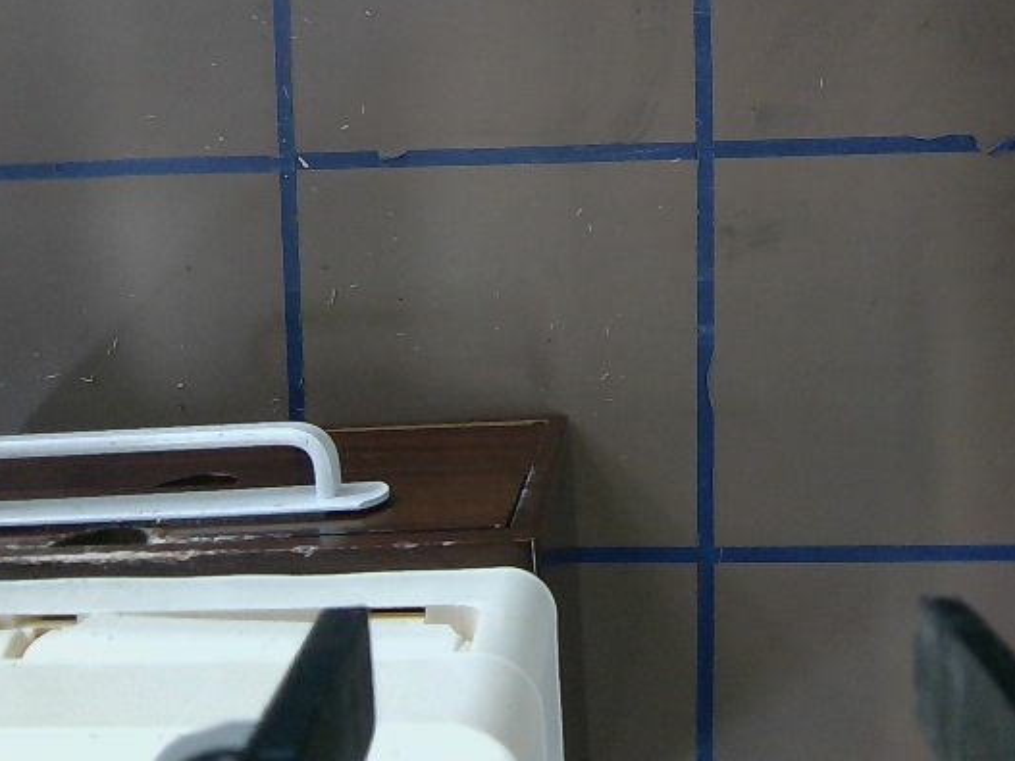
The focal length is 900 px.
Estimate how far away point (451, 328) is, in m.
0.530
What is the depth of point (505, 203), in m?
0.522
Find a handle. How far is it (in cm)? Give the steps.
Location: (332, 496)
Edge pixels: (165, 429), (169, 515)
Size in the image = √((169 − 165)² + (515 − 429)²) = 86 px
Real size ≈ 3.9 cm
Distance from the camera = focal length × real size ÷ size in the image = 900 × 3.9 ÷ 86 = 40.8 cm
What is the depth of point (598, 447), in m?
0.531
